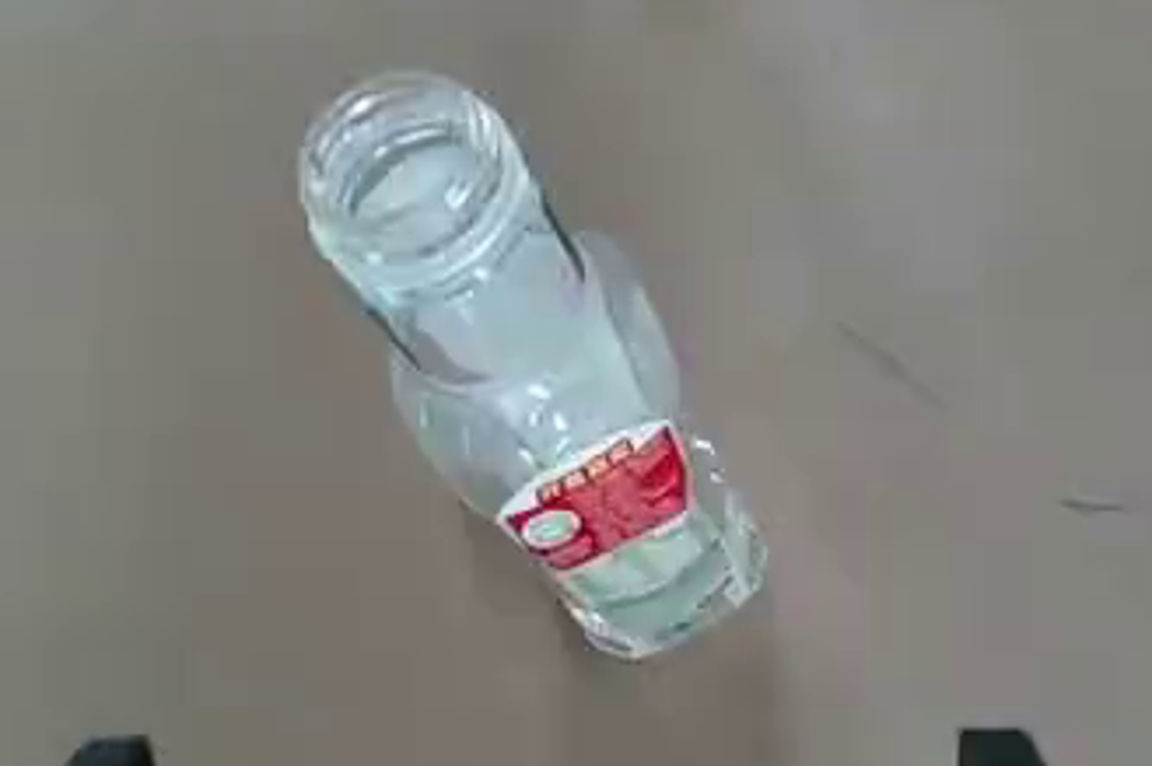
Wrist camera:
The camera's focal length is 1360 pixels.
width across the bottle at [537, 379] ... 59 mm
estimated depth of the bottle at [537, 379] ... 276 mm
